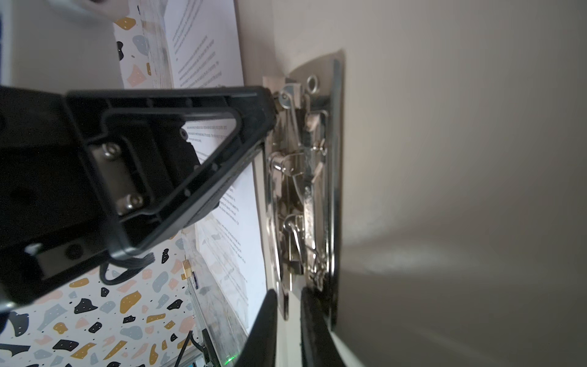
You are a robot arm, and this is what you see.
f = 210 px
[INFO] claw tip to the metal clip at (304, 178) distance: 5cm
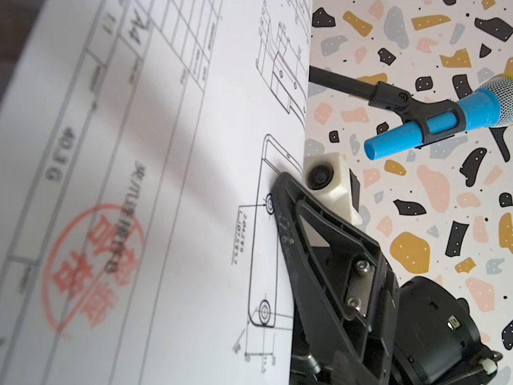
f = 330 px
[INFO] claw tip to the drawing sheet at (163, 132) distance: 7cm
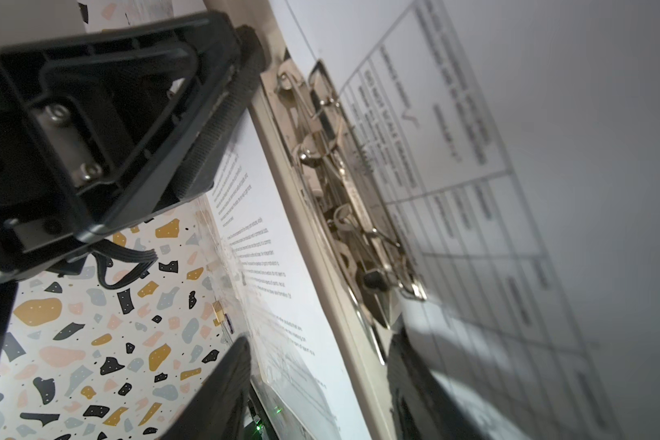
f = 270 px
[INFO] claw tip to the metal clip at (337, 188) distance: 5cm
